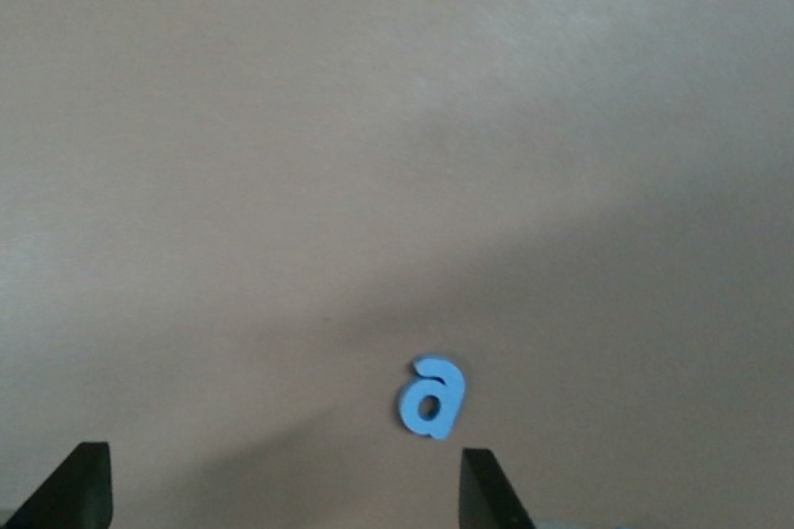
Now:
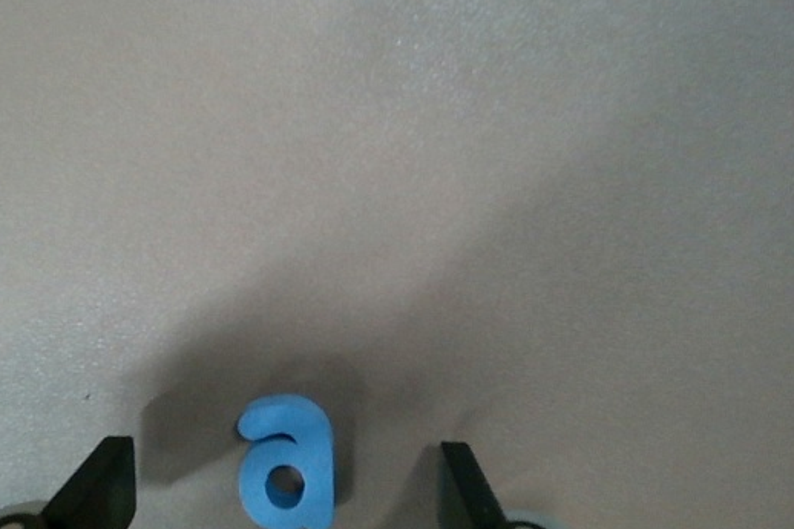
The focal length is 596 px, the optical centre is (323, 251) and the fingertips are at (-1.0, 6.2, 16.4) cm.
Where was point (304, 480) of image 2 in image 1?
[440, 407]
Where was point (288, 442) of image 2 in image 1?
[440, 383]
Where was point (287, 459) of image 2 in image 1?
[436, 393]
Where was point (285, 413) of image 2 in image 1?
[443, 366]
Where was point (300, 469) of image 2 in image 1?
[441, 401]
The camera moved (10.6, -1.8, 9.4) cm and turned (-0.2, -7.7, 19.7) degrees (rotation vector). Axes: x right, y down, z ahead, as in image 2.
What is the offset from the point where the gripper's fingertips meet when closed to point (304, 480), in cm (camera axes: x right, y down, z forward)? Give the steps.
Match in image 1: (440, 407)
Lens distortion: small
Corrected for the turn = (440, 407) rotated by (0.2, 7.7, -19.7) degrees = (572, 347)
Parallax in x = 572 - 304 = 268 px
Pixels from centre = 572 - 323 = 249 px
Depth = (focal length * move right - pixels from centre * move ahead) / parallax = (596 * 10.6 - 249 * 9.4) / 268 = (6317.6 - 2340.6) / 268 = 3977 / 268 = 14.8 cm
Right of the camera = (x - centre x) * depth / focal length = (304 - 323) * 14.8 / 596 = -0.5 cm
Down from the camera = (y - centre y) * depth / focal length = (480 - 251) * 14.8 / 596 = 5.7 cm
Offset = (right, down, depth) - fingertips = (-0.5, 5.7, 14.8) - (-1.0, 6.2, 16.4) = (0.5, -0.5, -1.6) cm
Would the fingertips close on that exact spot? yes
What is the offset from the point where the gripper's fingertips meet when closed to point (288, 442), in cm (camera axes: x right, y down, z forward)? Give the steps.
Match in image 1: (440, 383)
Lens distortion: small
Corrected for the turn = (440, 383) rotated by (0.2, 7.7, -19.7) degrees = (564, 323)
Parallax in x = 564 - 288 = 276 px
Pixels from centre = 564 - 323 = 241 px
Depth = (focal length * move right - pixels from centre * move ahead) / parallax = (596 * 10.6 - 241 * 9.4) / 276 = (6317.6 - 2265.4) / 276 = 4052.2 / 276 = 14.7 cm
Right of the camera = (x - centre x) * depth / focal length = (288 - 323) * 14.7 / 596 = -0.9 cm
Down from the camera = (y - centre y) * depth / focal length = (442 - 251) * 14.7 / 596 = 4.7 cm
Offset = (right, down, depth) - fingertips = (-0.9, 4.7, 14.7) - (-1.0, 6.2, 16.4) = (0.1, -1.5, -1.7) cm
Would the fingertips close on that exact spot? maybe
